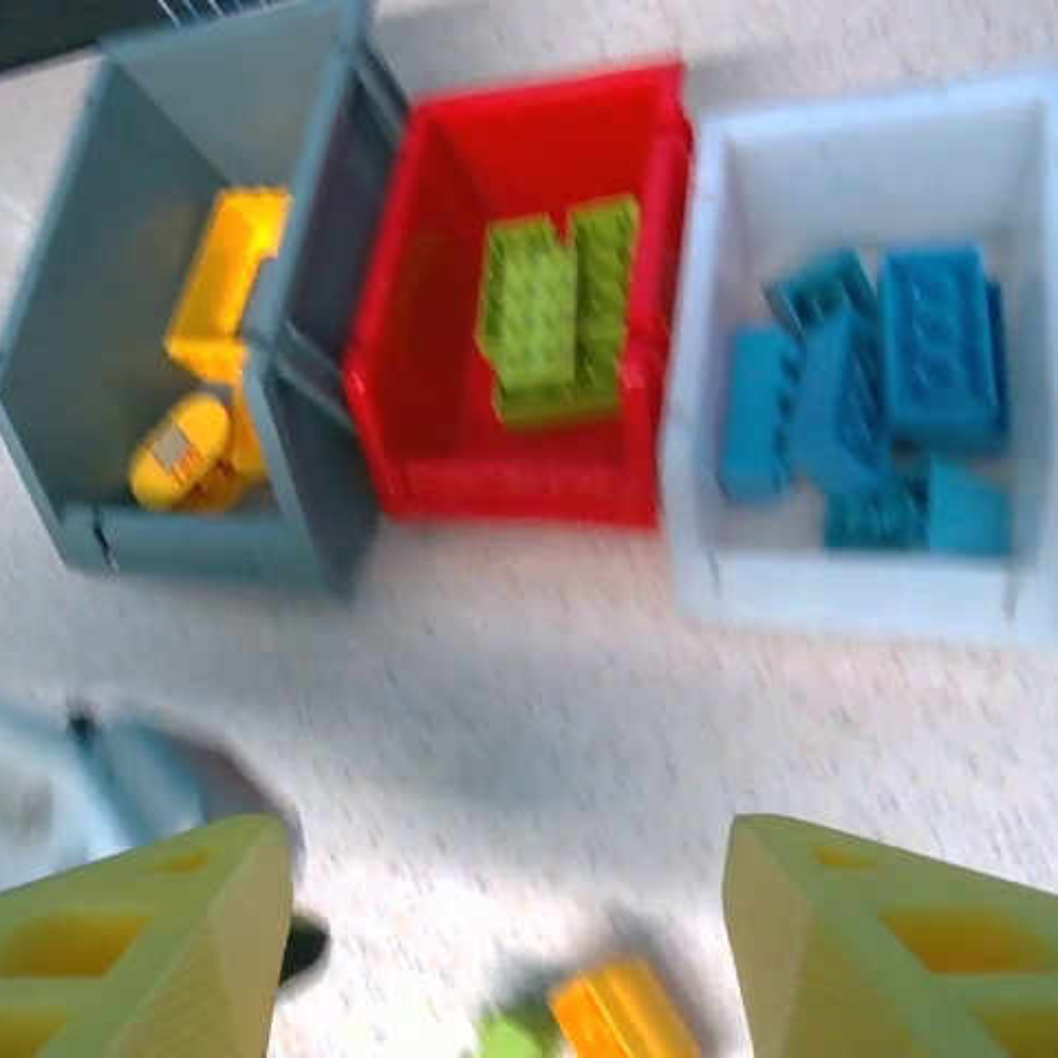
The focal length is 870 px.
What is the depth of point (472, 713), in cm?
36.1
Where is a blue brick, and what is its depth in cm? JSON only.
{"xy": [757, 474], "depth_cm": 31.3}
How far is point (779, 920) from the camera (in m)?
0.08
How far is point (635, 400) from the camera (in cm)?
30.0
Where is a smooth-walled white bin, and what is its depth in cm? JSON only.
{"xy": [970, 159], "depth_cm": 30.2}
